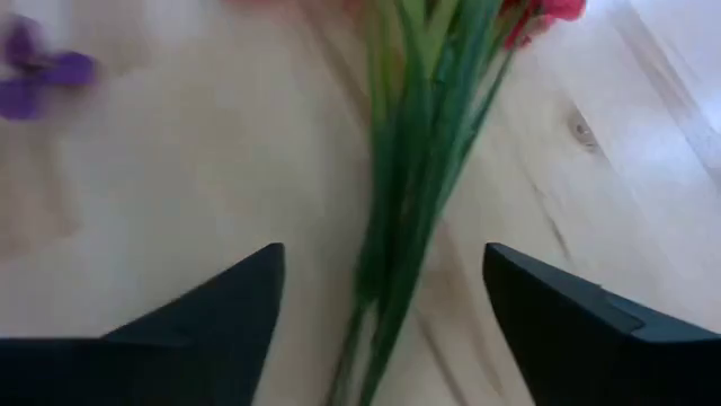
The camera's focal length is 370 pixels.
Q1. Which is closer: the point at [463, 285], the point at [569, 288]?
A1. The point at [569, 288].

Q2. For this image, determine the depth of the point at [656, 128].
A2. 13.2 cm.

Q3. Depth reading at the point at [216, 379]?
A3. 6.3 cm.

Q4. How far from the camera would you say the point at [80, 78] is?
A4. 12.3 cm.

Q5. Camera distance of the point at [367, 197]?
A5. 12.1 cm.

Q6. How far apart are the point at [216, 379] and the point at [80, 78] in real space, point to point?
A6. 11.7 cm.

